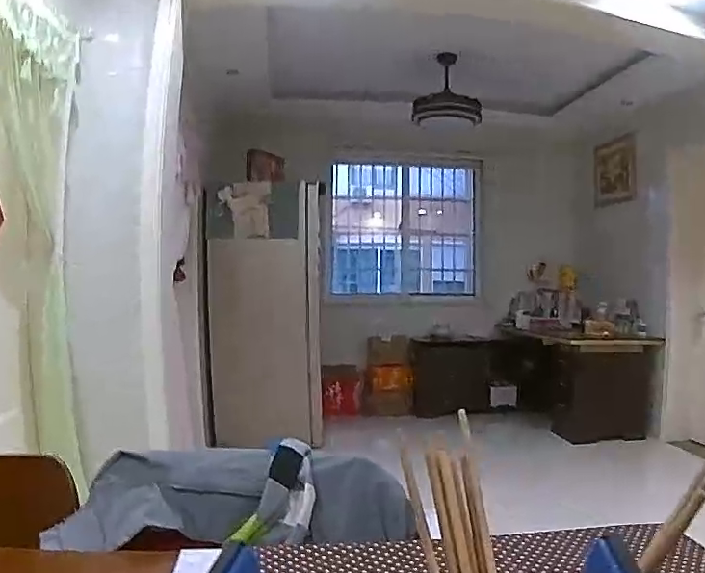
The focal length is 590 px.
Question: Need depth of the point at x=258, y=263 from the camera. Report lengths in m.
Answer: 3.83

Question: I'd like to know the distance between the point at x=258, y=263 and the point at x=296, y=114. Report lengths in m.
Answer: 1.54

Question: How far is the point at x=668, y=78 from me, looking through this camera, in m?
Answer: 3.43

